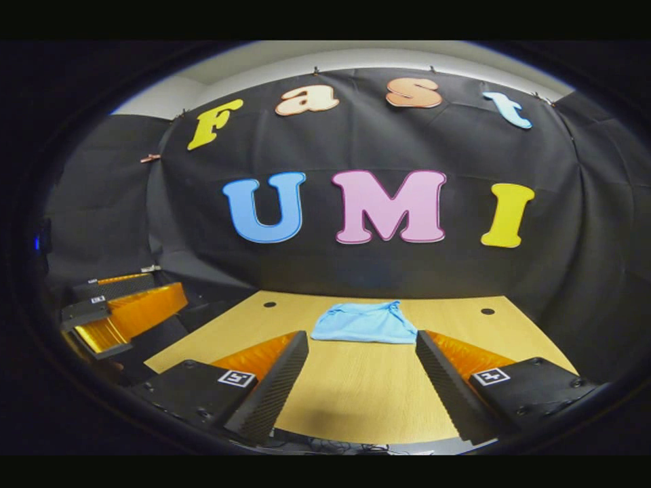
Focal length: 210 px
(1) Depth to the wooden table at pixel (359, 400), please. In cm, please. Tell me briefly.
Solution: I'd say 31.2 cm.
(2) How far from the camera would you say the spot at pixel (397, 327) is in cm? Tell me briefly.
Solution: Estimated at 60.8 cm.
(3) how far apart the spot at pixel (274, 329) and the wooden table at pixel (359, 400)
In cm, please. Tell me briefly.
Solution: About 42.0 cm, straight-line.
(4) Please report the distance between the lens and the shirt at pixel (363, 323). In cm, please. Tell me briefly.
Solution: That's 65.1 cm.
(5) What distance is the spot at pixel (474, 211) from the camera at in cm? Tell me briefly.
Solution: 53.8 cm.
(6) In this picture, how far from the camera is the spot at pixel (268, 329) in cm? Tell me briefly.
Solution: Roughly 64.8 cm.
